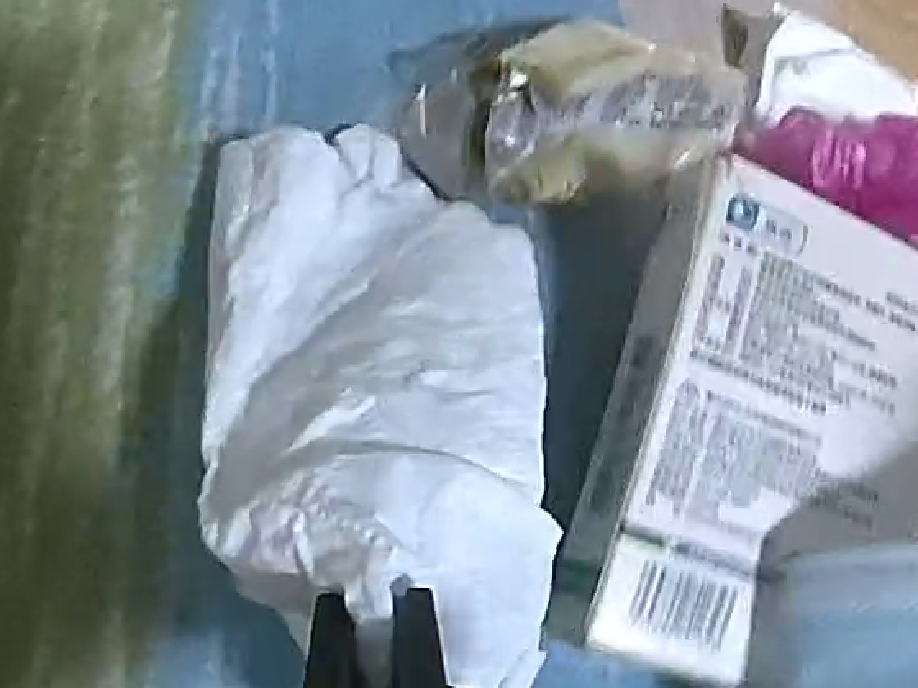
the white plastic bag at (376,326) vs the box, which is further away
the box
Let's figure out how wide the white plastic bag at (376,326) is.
50 millimetres
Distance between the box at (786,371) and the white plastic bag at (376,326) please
88 millimetres
